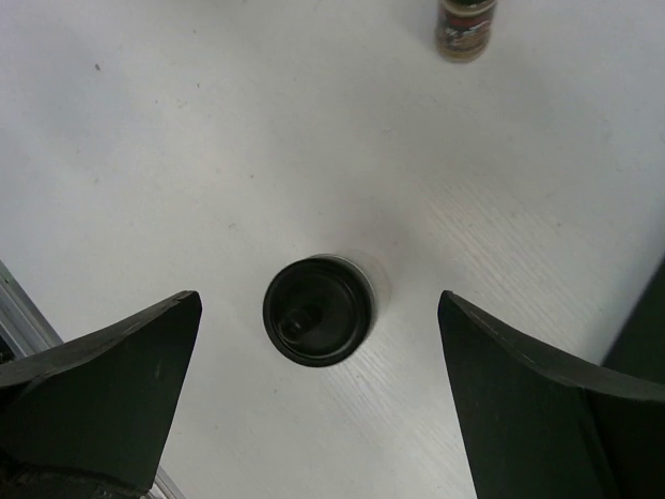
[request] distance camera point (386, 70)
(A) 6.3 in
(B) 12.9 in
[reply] B
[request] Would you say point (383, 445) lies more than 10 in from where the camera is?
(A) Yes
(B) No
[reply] A
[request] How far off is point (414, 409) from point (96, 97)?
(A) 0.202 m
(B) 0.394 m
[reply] B
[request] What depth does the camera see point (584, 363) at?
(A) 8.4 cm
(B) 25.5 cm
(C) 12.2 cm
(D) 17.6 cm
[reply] A
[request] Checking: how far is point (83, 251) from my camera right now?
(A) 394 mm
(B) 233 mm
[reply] A
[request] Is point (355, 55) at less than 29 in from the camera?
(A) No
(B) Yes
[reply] B
